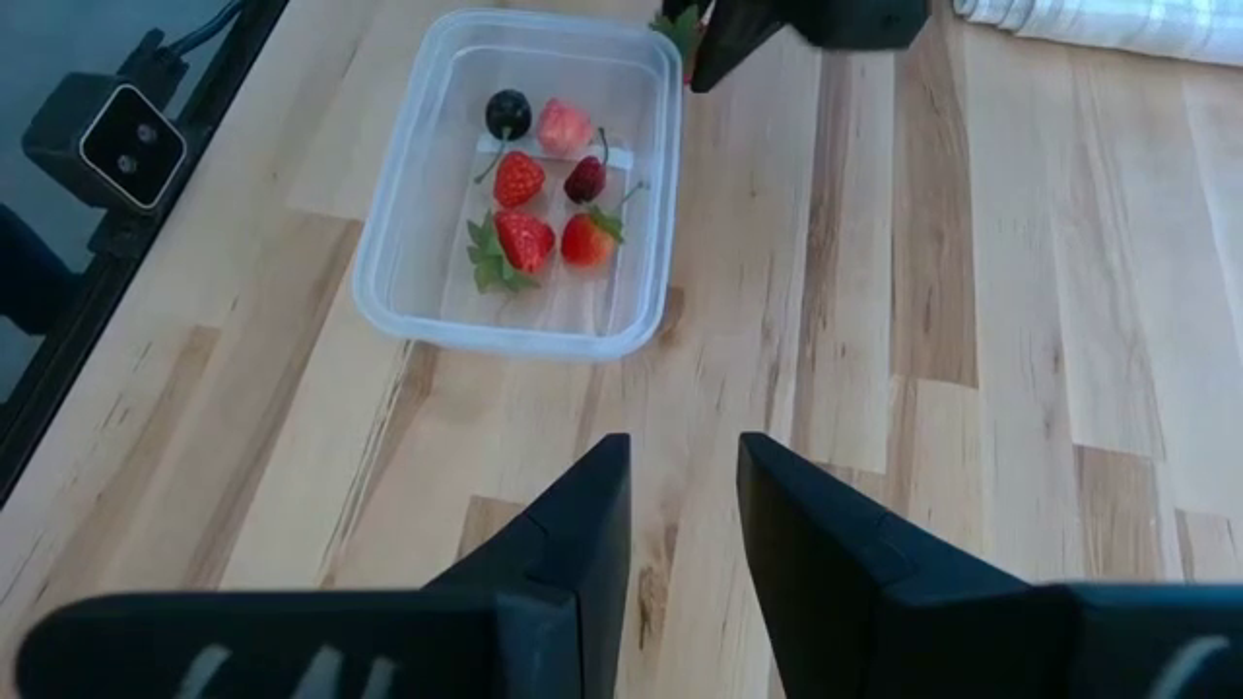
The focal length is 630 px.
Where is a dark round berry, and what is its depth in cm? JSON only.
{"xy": [507, 115], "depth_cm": 32.1}
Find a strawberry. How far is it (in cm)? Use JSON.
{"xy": [511, 239], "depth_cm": 29.6}
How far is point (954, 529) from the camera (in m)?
0.275
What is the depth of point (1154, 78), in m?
0.370
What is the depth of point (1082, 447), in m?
0.291
